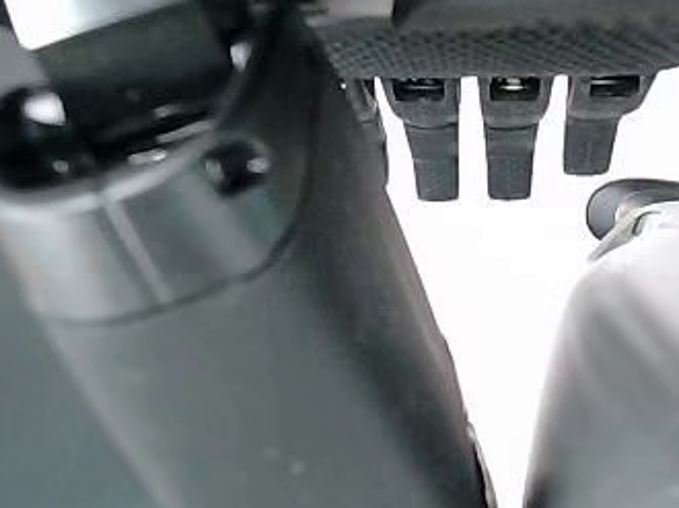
- From the camera, how far is the point at (x=301, y=44)? Reply in plain English.
- Around 6.3 cm.
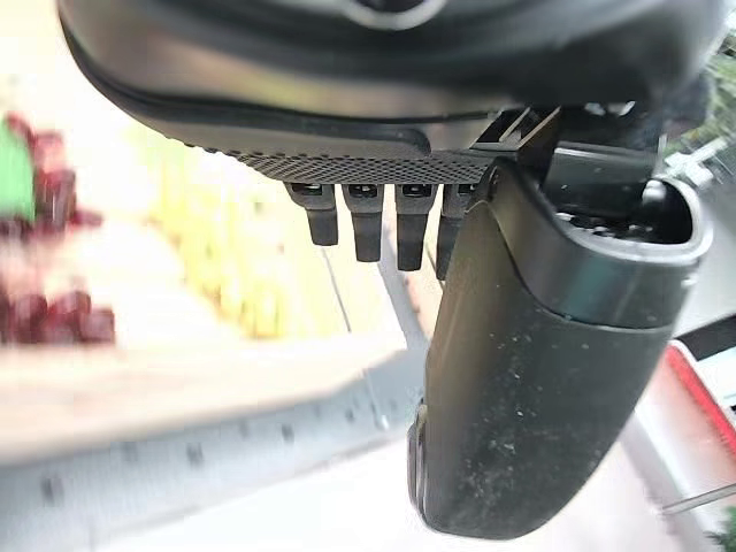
- From the camera, how far is the point at (x=69, y=485)? Reply in plain English.
- Around 22.6 cm.
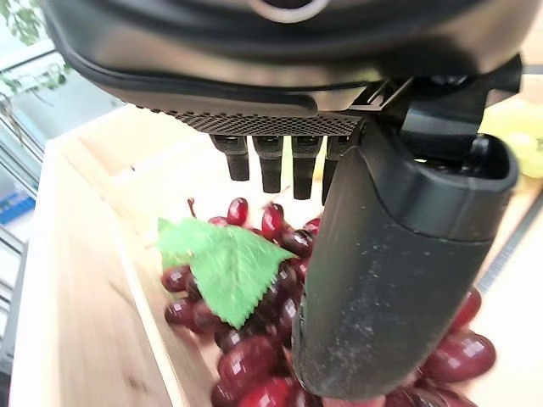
- From the camera, how far is the point at (x=197, y=355)? Reply in plain English.
- Around 16.6 cm.
